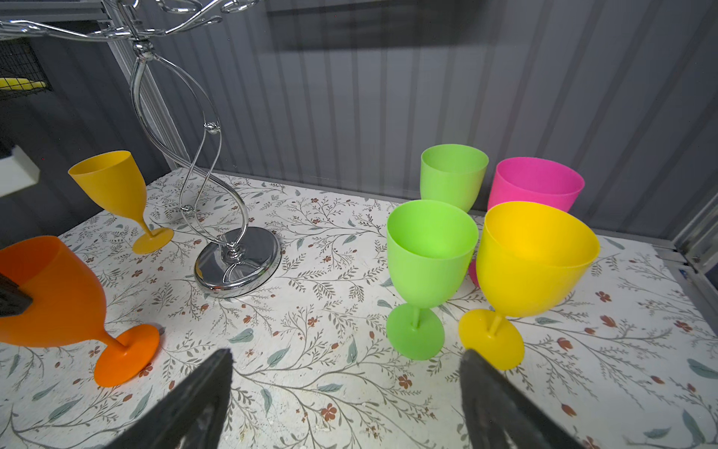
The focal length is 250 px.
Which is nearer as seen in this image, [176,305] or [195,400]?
[195,400]

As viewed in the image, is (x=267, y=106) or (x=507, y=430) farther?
(x=267, y=106)

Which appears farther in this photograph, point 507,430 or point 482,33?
point 482,33

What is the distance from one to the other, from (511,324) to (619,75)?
14.18 inches

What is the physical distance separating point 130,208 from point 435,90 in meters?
0.578

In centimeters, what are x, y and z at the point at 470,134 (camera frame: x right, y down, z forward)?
(23.2, -14.6, 46.7)

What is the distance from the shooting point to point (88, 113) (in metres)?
0.603

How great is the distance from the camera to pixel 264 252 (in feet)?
1.439

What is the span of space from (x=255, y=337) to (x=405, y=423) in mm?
209

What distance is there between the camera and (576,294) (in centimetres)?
35.5

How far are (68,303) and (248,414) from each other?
20.6 centimetres

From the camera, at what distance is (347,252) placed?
453 millimetres

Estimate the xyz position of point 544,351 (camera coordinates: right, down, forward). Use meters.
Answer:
(0.240, 0.149, 0.302)

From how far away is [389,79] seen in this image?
0.466 metres

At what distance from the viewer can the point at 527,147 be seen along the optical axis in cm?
44.3

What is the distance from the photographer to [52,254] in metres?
0.251

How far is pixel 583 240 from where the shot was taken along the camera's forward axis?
21.6 cm

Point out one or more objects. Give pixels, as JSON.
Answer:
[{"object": "amber wine glass", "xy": [113, 189]}, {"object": "pink wine glass", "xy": [533, 184]}, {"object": "yellow wine glass", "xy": [535, 257]}]
